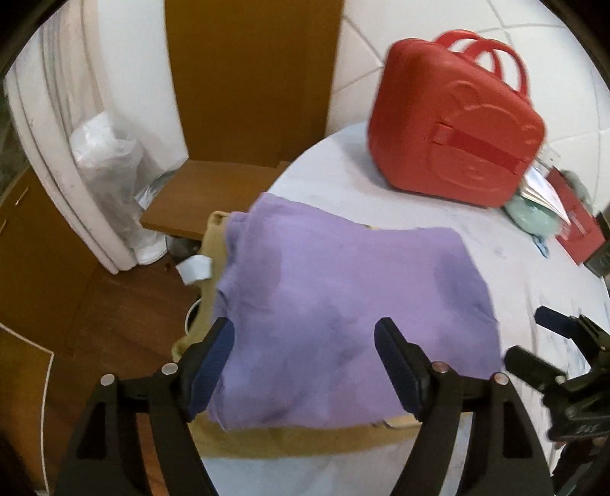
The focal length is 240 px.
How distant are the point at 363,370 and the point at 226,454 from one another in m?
0.121

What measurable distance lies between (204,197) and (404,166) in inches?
19.16

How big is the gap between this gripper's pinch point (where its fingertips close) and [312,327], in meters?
0.032

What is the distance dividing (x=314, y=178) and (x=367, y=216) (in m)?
0.099

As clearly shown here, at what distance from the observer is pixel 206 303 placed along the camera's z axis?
0.176 m

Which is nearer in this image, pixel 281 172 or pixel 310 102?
pixel 310 102

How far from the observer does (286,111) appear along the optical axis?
0.502m

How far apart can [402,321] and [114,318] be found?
1.333 metres

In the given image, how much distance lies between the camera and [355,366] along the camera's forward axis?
0.477ft

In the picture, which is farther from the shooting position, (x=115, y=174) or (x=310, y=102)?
(x=115, y=174)

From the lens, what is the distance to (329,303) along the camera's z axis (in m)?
0.169

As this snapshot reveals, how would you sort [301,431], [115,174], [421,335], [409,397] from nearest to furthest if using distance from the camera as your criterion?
[409,397], [301,431], [421,335], [115,174]

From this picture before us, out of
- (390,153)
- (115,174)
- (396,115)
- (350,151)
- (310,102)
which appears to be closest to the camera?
(396,115)

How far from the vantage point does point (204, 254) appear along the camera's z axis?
19.1cm

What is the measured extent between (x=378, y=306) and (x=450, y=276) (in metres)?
0.083

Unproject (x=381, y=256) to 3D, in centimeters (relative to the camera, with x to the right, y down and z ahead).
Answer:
(6.7, -0.2, 19.4)

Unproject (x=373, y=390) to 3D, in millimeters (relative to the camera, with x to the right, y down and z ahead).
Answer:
(48, 88, 135)

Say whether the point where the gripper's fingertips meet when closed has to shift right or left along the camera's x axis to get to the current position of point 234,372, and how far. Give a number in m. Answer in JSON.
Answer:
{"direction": "left", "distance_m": 0.041}

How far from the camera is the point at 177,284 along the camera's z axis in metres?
1.051

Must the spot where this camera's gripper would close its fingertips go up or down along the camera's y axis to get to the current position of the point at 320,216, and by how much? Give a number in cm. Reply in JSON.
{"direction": "up", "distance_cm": 7.1}

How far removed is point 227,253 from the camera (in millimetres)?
179

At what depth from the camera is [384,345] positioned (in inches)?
3.85

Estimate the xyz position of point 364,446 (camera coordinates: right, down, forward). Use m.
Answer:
(0.047, 0.143, 0.133)

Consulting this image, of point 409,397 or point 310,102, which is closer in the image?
point 409,397

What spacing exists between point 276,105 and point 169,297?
3.203 feet

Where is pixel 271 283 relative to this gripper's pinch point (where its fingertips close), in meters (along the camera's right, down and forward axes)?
(-0.021, -0.018, 0.030)

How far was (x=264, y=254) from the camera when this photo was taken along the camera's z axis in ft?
0.526
